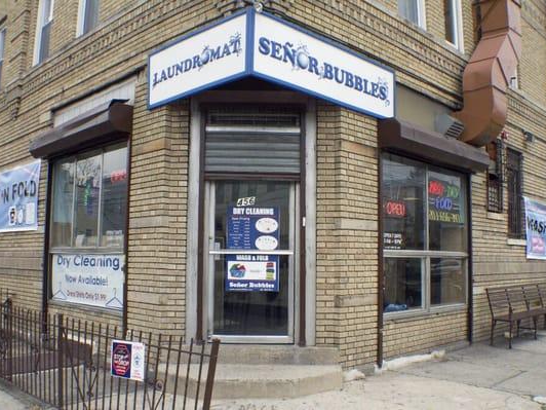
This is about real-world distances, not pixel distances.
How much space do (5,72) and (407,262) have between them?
9.58 meters

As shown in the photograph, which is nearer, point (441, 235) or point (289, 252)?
point (289, 252)

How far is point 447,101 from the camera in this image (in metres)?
8.61

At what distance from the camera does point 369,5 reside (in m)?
7.06

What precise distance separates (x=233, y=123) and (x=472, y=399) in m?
4.09

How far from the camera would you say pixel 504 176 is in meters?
9.89

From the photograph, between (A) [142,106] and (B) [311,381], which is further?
(A) [142,106]

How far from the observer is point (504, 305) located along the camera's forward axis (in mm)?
9618

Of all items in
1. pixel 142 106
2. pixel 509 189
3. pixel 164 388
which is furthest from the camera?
pixel 509 189

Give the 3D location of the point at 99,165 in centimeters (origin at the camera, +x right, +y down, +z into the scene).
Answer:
(-261, -58, 790)

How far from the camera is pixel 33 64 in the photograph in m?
10.7

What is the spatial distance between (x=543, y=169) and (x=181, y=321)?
9.29 meters

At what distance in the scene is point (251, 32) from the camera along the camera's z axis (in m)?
5.23

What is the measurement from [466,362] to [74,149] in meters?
6.71

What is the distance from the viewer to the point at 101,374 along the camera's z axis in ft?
21.3

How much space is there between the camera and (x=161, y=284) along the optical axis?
20.4 feet

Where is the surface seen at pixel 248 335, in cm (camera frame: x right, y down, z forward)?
(-29, 156, 631)

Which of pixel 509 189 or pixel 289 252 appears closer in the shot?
pixel 289 252

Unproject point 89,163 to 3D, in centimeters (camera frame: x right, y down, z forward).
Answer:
(-283, -63, 815)

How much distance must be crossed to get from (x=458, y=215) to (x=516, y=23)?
3664 millimetres

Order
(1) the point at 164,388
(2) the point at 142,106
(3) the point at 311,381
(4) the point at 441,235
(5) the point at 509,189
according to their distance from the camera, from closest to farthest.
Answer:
(1) the point at 164,388 → (3) the point at 311,381 → (2) the point at 142,106 → (4) the point at 441,235 → (5) the point at 509,189

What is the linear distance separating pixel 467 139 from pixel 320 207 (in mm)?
3657

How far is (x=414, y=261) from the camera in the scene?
7.79 m
